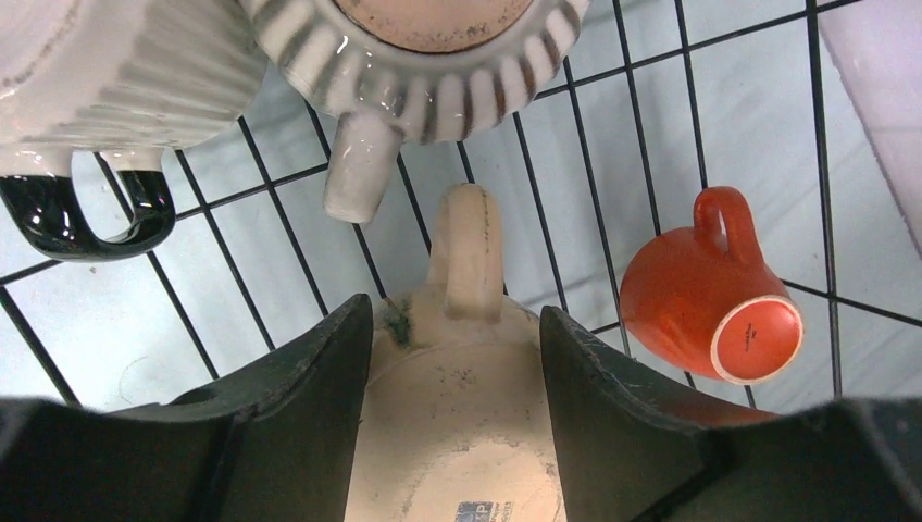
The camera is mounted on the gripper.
I need the width of the small orange mug. Report lengths in m. Leave out the unit. 0.062
Estimate depth: the small orange mug. Report lengths in m. Leave out the unit. 0.179
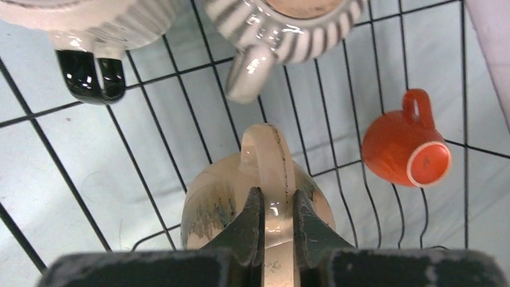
Estimate depth: the small orange mug. Report lengths in m. Leave out the unit. 0.219
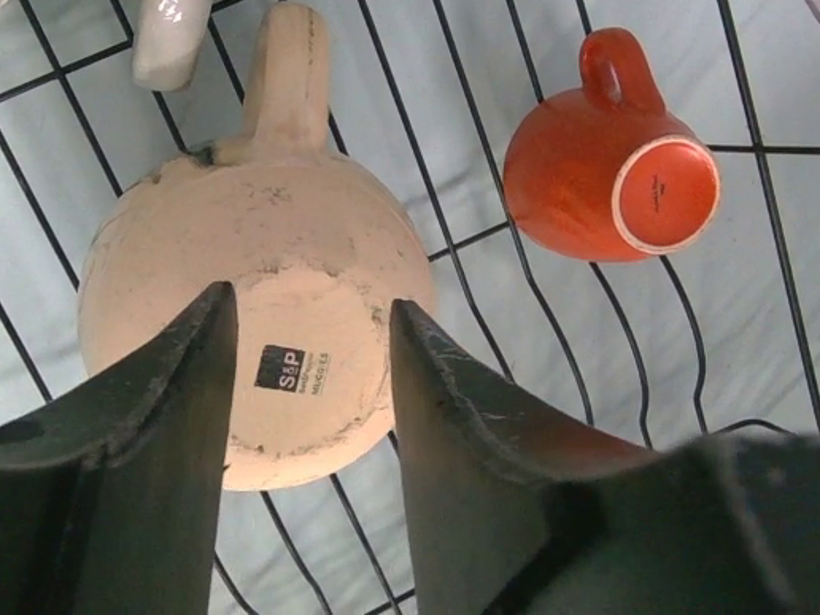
Estimate depth: the small orange mug. Report lengths in m. Leave out the unit. 0.214
